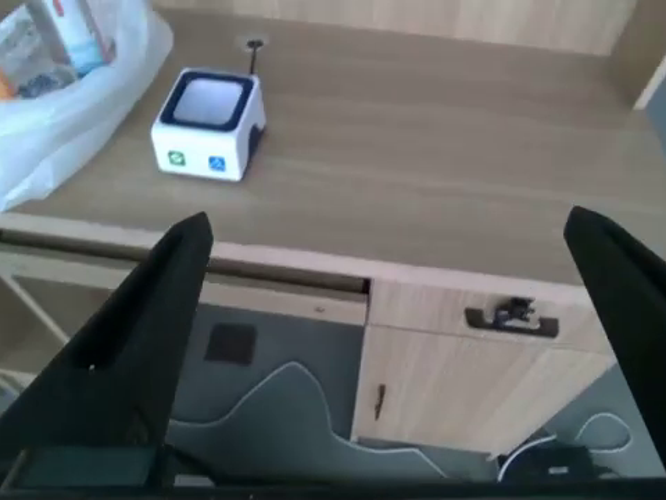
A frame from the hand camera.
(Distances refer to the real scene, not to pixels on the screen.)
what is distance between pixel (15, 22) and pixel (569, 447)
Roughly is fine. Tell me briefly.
About 1.29 metres, straight-line.
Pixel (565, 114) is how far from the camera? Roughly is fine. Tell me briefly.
The camera is 0.61 metres from pixel (565, 114).
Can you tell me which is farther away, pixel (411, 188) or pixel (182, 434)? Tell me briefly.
It's pixel (182, 434).
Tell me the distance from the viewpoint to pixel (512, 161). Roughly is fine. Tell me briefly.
I'd say 0.54 metres.
